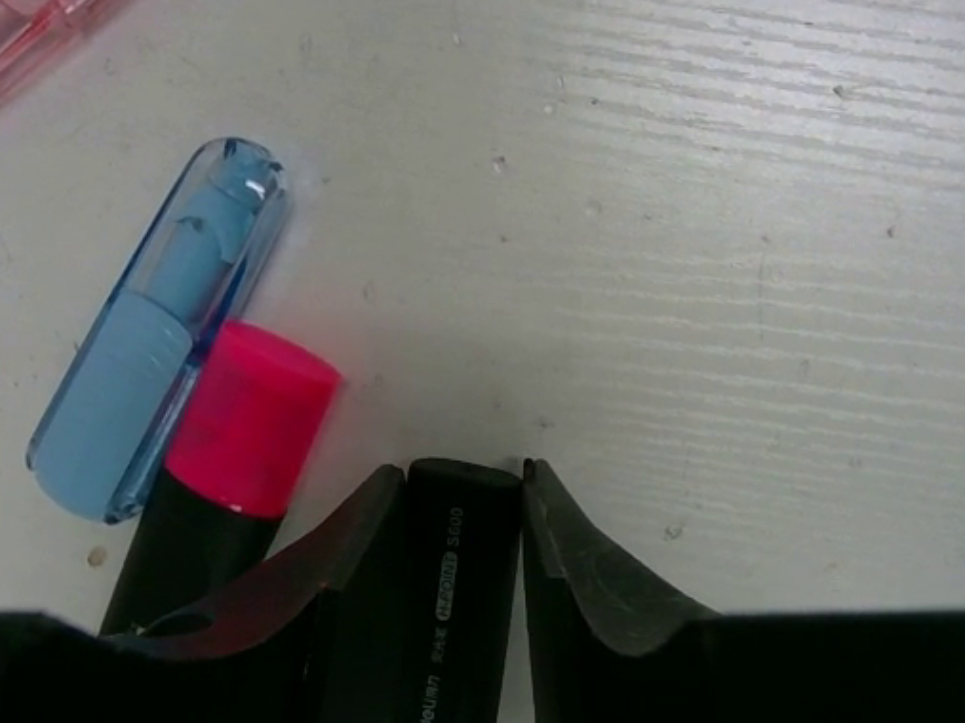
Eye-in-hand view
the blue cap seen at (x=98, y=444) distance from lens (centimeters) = 15.5
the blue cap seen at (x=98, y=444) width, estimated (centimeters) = 2.2
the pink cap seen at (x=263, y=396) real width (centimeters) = 2.6
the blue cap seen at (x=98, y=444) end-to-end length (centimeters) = 8.5
